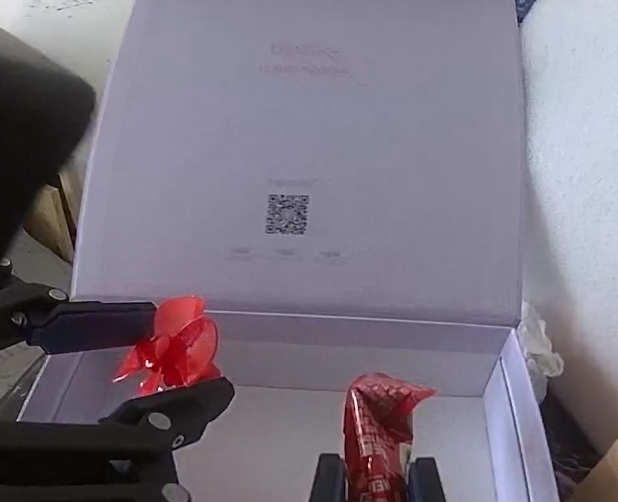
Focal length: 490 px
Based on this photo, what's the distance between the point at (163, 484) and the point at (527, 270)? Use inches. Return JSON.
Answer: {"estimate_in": 7.8}
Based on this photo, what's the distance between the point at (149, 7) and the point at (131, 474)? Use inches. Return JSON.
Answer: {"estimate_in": 10.2}
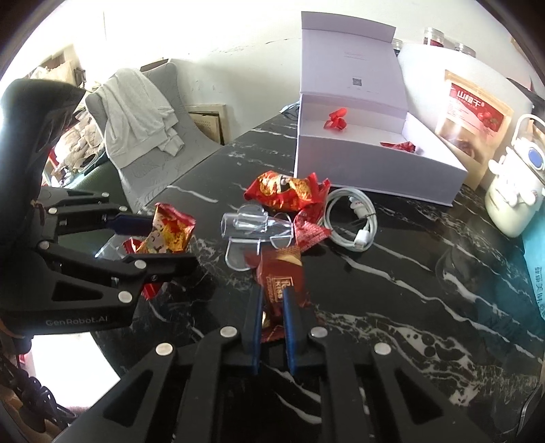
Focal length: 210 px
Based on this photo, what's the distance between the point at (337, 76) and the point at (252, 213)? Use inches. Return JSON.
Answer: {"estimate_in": 14.0}
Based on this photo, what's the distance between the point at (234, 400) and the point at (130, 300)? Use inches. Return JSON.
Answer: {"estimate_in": 3.5}
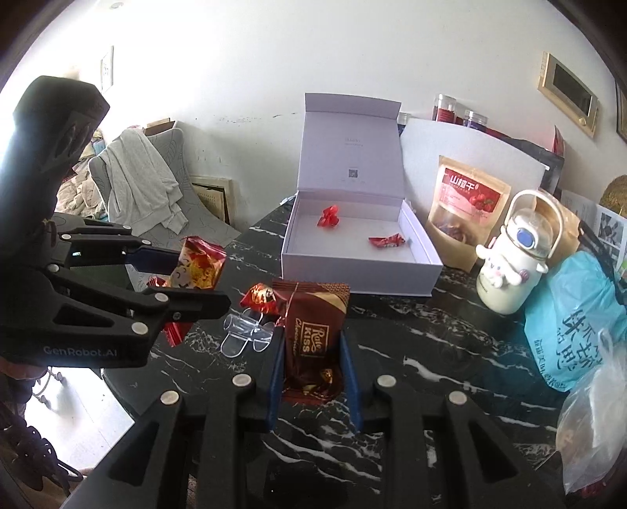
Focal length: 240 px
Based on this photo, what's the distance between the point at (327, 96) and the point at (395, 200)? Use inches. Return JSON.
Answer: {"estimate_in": 11.3}
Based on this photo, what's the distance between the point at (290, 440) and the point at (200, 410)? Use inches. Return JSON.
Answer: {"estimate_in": 6.4}
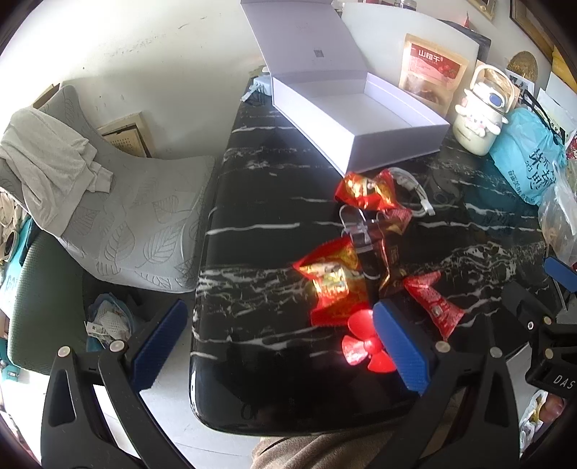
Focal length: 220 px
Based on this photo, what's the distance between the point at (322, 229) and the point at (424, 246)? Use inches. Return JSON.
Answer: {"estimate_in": 4.5}
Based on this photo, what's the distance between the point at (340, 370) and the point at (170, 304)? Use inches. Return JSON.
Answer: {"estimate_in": 5.3}
